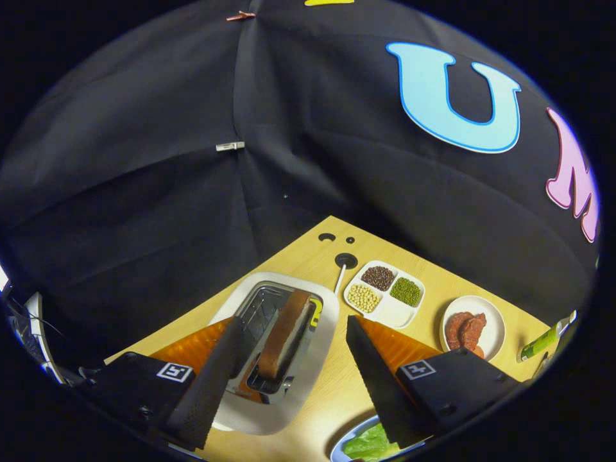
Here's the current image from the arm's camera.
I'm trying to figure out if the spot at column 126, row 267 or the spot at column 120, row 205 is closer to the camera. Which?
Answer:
spot at column 120, row 205
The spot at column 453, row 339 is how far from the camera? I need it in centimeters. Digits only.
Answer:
27.5
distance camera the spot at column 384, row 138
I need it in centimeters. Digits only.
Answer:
44.3
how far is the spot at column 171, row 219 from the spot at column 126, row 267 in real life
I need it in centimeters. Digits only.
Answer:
23.0
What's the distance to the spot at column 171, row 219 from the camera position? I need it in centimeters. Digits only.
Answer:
53.8
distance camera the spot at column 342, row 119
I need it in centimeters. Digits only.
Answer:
47.9
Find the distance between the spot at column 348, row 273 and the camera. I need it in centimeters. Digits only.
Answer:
44.2
